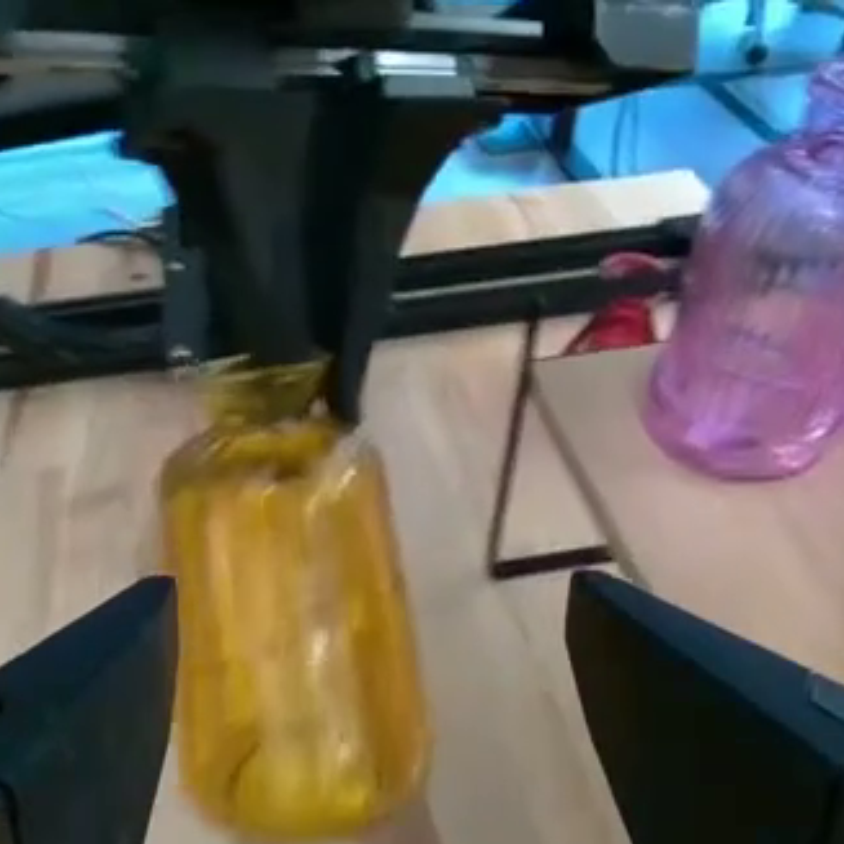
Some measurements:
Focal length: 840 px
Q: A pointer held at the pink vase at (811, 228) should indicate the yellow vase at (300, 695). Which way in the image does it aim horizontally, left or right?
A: left
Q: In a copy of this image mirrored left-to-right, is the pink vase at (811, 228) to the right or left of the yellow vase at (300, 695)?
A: left
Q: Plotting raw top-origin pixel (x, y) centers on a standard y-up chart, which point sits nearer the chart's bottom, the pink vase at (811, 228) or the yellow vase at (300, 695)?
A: the pink vase
